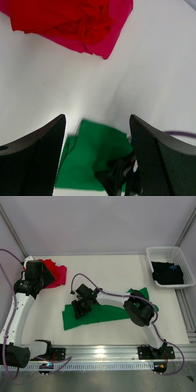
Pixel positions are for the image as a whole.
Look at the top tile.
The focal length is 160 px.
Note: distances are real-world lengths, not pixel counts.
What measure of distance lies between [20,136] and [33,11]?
0.254 m

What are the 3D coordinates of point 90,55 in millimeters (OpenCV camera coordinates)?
(-17, -103, 392)

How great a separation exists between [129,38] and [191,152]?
1.320 feet

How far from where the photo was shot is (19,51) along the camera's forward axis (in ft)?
1.143

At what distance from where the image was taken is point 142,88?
0.435 metres

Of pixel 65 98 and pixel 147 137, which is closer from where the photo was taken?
pixel 147 137

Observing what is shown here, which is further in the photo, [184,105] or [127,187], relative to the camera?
[184,105]

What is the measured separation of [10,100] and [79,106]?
0.153m

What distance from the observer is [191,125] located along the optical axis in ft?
1.599

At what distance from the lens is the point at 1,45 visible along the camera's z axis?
33.8 centimetres

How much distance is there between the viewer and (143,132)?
0.355ft

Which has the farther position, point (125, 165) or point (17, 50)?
point (17, 50)

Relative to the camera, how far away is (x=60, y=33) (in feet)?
1.063

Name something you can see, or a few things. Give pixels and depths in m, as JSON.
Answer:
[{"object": "red shirt", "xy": [64, 16], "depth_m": 0.293}]

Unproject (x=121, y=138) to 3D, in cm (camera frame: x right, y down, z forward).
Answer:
(6.0, 10.6, 41.3)

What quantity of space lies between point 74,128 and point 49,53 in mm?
185

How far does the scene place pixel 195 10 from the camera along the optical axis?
48.4 cm

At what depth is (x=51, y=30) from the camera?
1.061 feet
